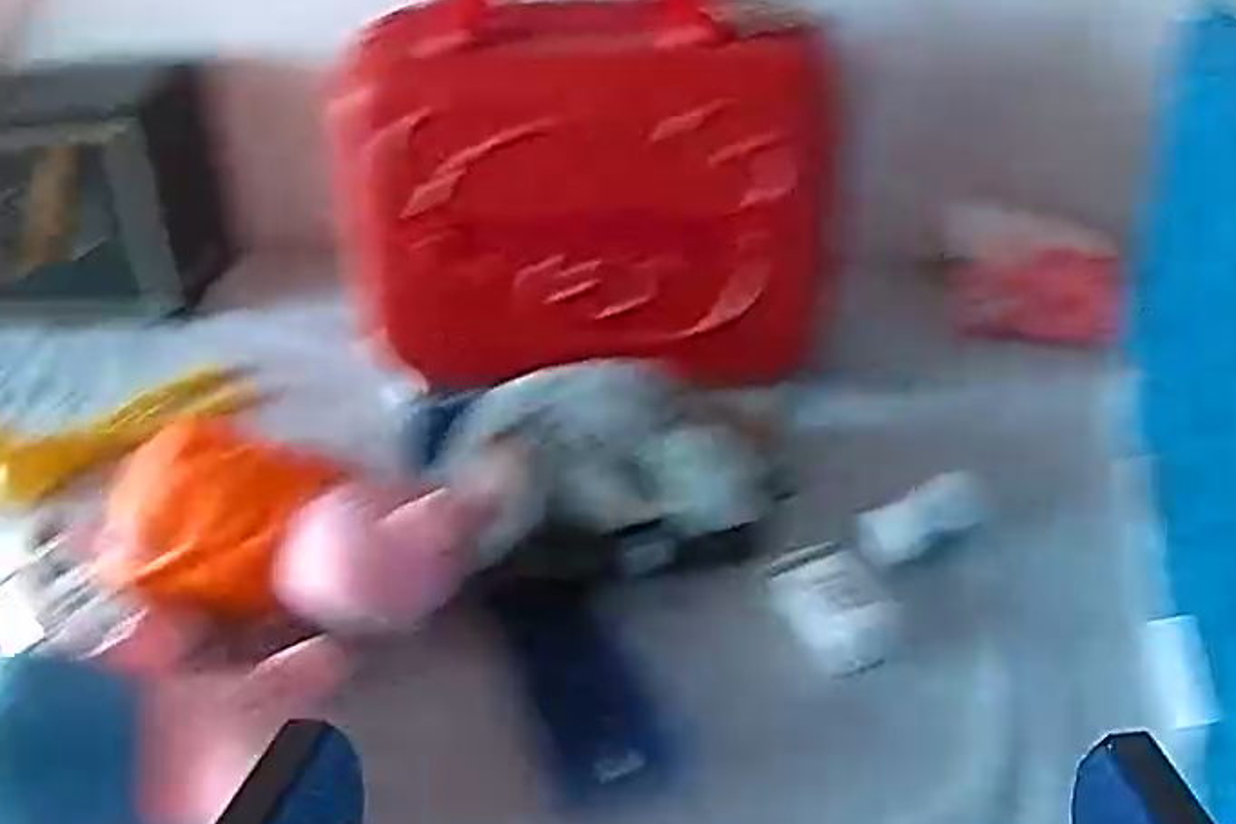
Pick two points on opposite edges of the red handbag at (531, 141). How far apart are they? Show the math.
Real size ≈ 28.2 cm
Opposite edges: (333, 143), (832, 140)
Size in pixels = √((832 − 333)² + (143 − 140)²) = 499 px
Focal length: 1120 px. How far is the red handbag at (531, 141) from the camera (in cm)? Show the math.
Distance from the camera = focal length × real size ÷ size in pixels = 1120 × 28.2 ÷ 499 = 63.3 cm
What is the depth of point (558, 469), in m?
0.549
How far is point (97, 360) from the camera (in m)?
0.746
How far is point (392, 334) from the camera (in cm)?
66.3
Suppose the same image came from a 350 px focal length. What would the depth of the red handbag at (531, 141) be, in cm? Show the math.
Distance from the camera = focal length × real size ÷ size in pixels = 350 × 28.2 ÷ 499 = 19.8 cm
